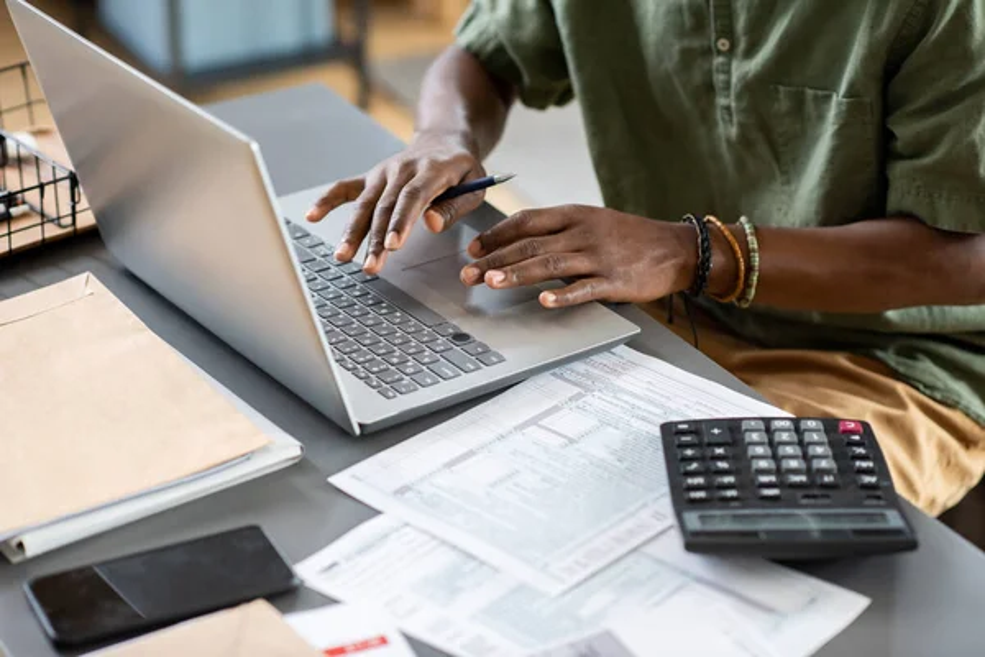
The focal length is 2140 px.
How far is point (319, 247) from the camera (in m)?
1.568
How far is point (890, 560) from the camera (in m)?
1.263
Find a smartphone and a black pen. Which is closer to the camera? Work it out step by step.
Smartphone: at (156, 585), depth ≈ 122.5 cm
Black pen: at (473, 186), depth ≈ 158.1 cm
Depths: 122.5 < 158.1
Closer to the camera: smartphone
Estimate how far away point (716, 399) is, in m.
1.405
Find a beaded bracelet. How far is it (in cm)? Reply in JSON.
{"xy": [752, 263], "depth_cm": 156.6}
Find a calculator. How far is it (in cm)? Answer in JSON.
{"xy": [782, 487], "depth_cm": 127.1}
